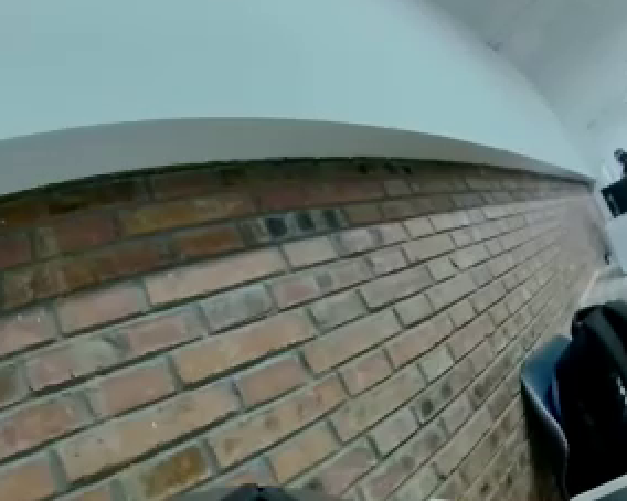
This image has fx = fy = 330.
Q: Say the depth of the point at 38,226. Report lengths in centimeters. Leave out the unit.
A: 36.0
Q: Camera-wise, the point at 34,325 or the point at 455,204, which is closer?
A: point at 34,325
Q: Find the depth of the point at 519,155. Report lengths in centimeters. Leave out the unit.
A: 128.0
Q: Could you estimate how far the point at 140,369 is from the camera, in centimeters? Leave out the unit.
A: 34.6
